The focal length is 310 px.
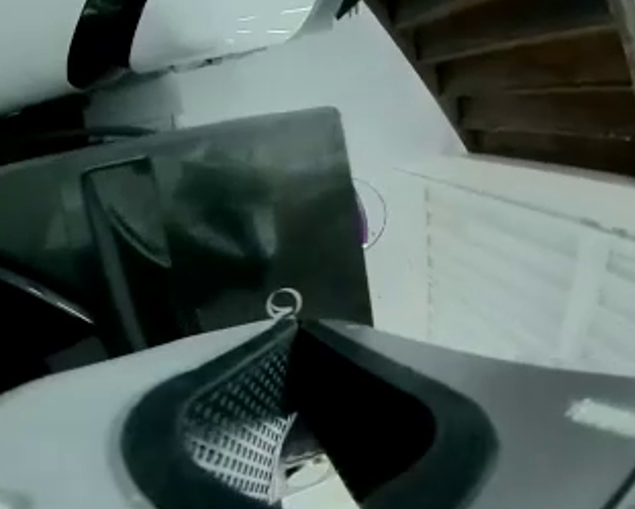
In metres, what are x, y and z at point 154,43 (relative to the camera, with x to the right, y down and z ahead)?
(-0.240, -0.296, 0.340)

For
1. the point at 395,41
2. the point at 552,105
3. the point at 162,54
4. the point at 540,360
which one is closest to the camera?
the point at 162,54

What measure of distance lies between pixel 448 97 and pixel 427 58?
0.325m

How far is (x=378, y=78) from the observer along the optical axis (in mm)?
1656

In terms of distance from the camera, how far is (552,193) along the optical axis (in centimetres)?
145.1

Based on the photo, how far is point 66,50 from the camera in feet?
0.892

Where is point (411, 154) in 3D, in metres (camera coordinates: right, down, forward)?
(0.657, -0.662, 2.003)

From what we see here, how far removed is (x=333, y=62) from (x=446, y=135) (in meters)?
0.984

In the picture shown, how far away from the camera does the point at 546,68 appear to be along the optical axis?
1.064m

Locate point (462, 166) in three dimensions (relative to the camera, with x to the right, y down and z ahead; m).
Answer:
(1.020, -0.569, 1.999)

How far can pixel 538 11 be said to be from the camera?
850 millimetres

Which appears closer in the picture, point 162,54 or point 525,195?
point 162,54

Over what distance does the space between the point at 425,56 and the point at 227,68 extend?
1.178m

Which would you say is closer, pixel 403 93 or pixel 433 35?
pixel 433 35

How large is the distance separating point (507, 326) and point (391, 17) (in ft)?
8.067

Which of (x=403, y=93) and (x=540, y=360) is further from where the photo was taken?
(x=540, y=360)

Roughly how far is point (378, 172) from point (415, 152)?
0.308 m

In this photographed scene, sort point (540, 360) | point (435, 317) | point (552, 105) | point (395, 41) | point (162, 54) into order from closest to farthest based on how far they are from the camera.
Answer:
point (162, 54) → point (552, 105) → point (395, 41) → point (540, 360) → point (435, 317)

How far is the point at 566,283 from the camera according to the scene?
1.791m

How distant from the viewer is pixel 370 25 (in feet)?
4.842

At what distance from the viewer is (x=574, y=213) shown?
1.372 meters

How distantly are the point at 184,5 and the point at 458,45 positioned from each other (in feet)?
5.084

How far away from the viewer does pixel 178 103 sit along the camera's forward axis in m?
1.414
